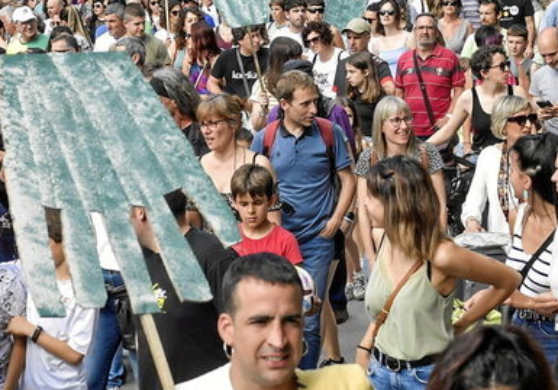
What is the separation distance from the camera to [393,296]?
5450mm

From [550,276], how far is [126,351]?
4266 millimetres

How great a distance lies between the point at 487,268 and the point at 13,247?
286 cm

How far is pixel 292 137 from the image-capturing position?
27.7ft

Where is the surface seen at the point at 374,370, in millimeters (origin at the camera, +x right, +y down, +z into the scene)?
(327, 600, 5542)

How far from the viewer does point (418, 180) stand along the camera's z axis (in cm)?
545

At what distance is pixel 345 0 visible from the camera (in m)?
13.9

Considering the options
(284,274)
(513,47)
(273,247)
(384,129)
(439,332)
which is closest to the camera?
(284,274)

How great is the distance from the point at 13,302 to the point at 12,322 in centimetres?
10

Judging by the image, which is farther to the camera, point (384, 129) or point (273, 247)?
point (384, 129)

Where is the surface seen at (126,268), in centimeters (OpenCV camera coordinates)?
(-34, 17, 367)

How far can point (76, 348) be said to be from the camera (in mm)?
6309

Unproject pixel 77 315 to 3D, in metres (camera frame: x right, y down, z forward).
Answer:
(-0.78, 0.47, 6.33)

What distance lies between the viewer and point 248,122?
36.3 ft

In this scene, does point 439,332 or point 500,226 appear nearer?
point 439,332

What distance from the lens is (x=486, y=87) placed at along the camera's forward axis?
9861 millimetres

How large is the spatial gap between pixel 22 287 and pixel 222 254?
2.87 feet

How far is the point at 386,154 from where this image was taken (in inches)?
328

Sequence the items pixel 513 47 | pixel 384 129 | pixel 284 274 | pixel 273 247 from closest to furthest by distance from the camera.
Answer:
pixel 284 274
pixel 273 247
pixel 384 129
pixel 513 47

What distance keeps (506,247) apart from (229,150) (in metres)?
1.63

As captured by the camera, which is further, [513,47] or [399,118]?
[513,47]

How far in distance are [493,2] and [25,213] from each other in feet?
33.4

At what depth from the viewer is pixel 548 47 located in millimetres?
10237
